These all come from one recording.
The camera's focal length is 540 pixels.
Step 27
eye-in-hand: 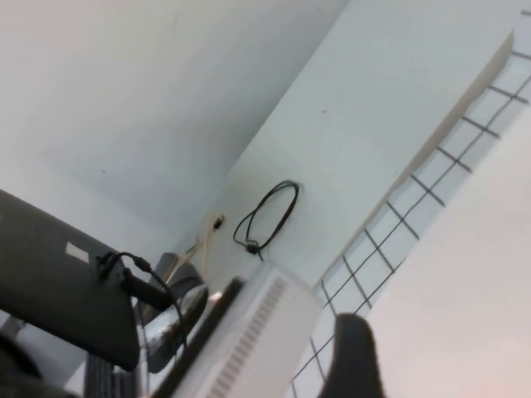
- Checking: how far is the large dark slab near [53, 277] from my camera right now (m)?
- 0.756 m
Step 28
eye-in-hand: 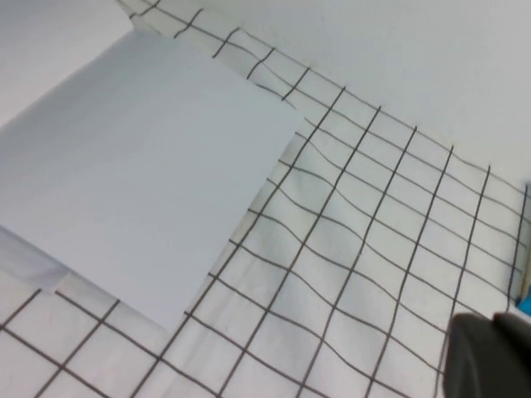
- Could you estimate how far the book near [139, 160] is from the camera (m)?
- 0.480 m
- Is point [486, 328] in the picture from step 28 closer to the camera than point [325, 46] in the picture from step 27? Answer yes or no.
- Yes
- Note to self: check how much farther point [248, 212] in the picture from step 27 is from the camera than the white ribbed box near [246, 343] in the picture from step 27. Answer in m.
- 0.777 m
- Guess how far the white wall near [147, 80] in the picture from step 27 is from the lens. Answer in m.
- 1.245 m
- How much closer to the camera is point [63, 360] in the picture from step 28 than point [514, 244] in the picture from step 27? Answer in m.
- 0.064 m
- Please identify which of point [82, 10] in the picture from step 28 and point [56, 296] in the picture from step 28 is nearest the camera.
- Point [56, 296] in the picture from step 28
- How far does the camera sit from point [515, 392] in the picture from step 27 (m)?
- 0.356 m
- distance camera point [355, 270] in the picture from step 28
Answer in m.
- 0.481 m
